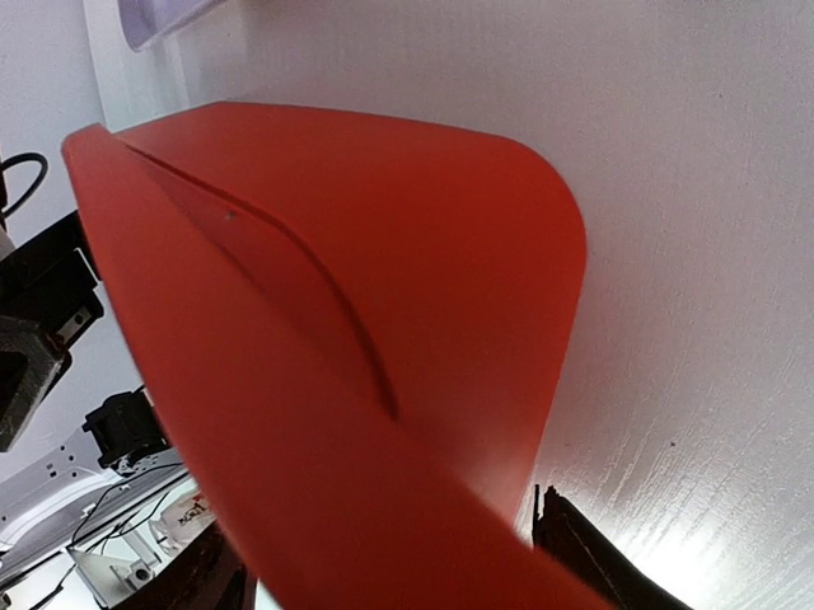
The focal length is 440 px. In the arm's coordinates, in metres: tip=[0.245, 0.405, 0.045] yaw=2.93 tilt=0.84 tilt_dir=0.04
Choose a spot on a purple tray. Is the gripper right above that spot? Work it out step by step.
Purple tray: pixel (148, 19)
Spot straight below the gripper: (513, 420)
Offset right in the image ≈ -0.247 m
Offset up in the image ≈ 0.119 m
Image right, in the arm's axes = (cos(yaw), sin(yaw)) = (cos(2.93), sin(2.93)) = (-0.978, 0.210)
Image up, in the arm's axes = (-sin(yaw), cos(yaw)) = (-0.210, -0.978)
Move = offset right × image right + offset up × image up = -0.247 × (-0.978, 0.210) + 0.119 × (-0.210, -0.978) = (0.217, -0.168) m
Target = tip + move = (0.245, 0.405) + (0.217, -0.168) = (0.462, 0.237) m
Distance to move = √(0.217² + (-0.168)²) = 0.274 m
Lined up (within 0.02 m)? 0.274 ≥ 0.02, so no
